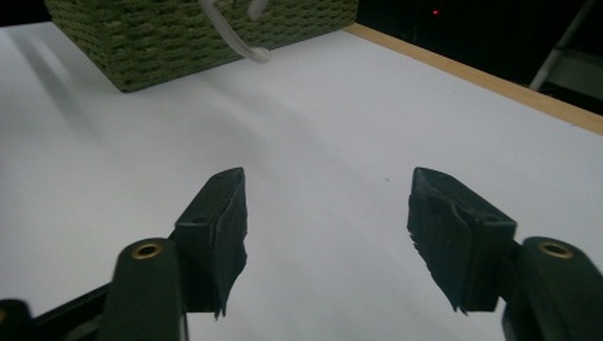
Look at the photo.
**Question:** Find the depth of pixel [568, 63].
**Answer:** 1.273 metres

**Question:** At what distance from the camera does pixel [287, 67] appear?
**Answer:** 0.392 metres

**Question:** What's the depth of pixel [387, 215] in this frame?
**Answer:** 0.226 metres

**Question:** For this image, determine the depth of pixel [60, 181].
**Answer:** 0.234 metres

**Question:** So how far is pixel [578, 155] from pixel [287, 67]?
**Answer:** 0.318 metres

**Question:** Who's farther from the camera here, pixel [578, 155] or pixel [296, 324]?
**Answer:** Pixel [578, 155]

